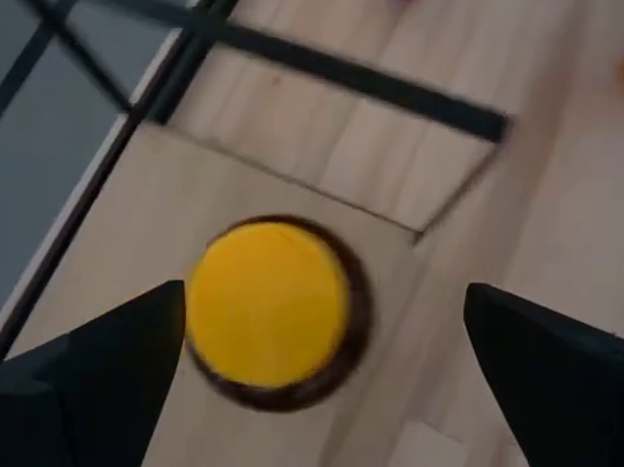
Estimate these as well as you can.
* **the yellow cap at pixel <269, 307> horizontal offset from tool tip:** 1.7 centimeters to the left.
